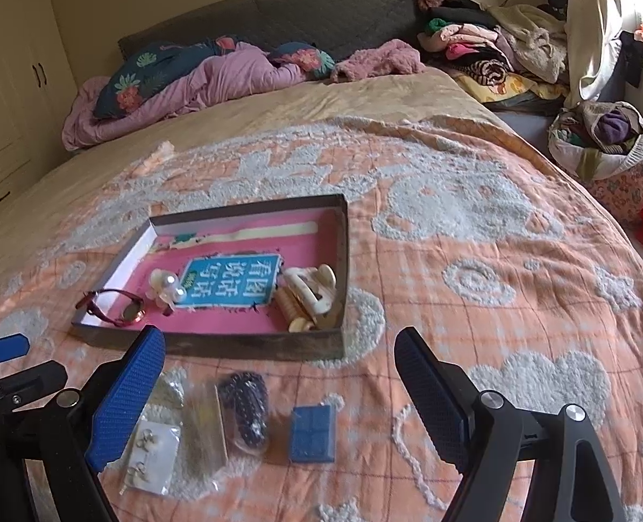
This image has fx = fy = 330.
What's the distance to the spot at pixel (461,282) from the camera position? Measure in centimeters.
approx. 31.5 cm
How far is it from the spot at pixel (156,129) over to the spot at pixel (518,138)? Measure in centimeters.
approx. 137.0 cm
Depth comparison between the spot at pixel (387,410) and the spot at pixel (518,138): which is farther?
the spot at pixel (518,138)
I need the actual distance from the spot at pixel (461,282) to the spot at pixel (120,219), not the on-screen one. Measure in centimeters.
approx. 59.2 cm
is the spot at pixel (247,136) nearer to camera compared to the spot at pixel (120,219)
no
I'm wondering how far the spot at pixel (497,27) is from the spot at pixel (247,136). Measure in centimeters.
approx. 145.3 cm
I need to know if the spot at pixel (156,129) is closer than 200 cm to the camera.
yes
